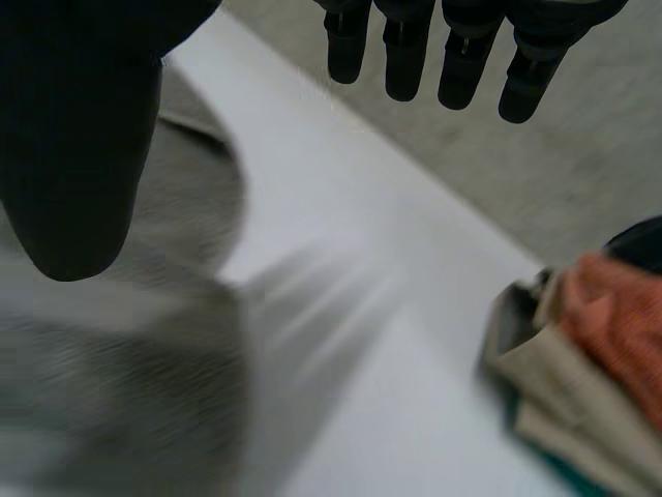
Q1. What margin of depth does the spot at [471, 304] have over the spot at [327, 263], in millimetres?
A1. 81

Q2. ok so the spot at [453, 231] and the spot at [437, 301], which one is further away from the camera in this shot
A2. spot at [453, 231]

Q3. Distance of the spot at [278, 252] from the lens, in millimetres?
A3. 311

